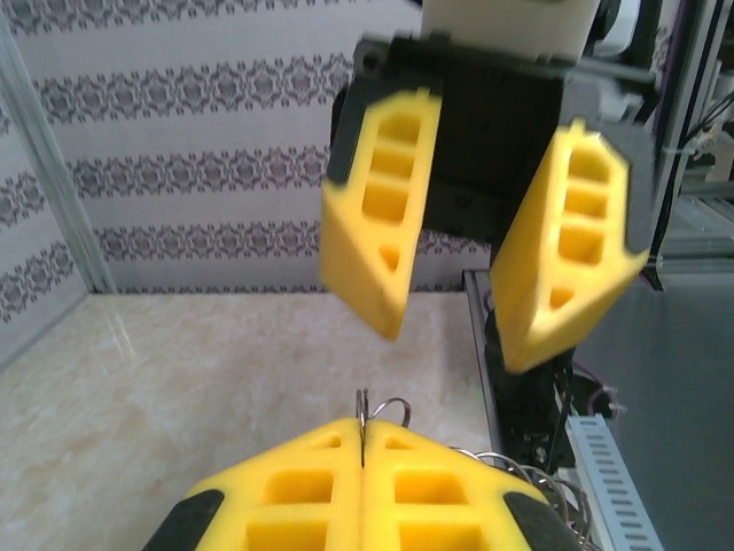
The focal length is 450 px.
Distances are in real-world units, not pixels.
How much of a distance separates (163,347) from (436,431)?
43.8cm

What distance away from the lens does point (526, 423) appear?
1.635ft

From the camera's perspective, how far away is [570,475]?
1.476ft

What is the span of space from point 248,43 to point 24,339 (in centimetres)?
61.3

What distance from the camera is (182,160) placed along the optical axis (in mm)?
780

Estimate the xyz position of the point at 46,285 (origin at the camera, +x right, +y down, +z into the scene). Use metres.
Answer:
(-0.569, 0.011, 0.812)

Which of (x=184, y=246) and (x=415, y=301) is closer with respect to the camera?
(x=415, y=301)

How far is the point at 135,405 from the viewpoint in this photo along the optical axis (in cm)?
59.0

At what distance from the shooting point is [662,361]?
1.883 feet

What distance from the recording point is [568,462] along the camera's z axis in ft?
1.505

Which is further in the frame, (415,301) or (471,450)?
(415,301)

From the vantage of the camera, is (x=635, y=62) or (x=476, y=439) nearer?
(x=635, y=62)

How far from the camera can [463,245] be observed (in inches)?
31.19

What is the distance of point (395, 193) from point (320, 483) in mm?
68

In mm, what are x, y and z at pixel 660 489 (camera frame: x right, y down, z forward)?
(289, 202, 428)

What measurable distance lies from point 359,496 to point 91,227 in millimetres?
971

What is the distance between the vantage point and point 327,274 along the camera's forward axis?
0.404 ft
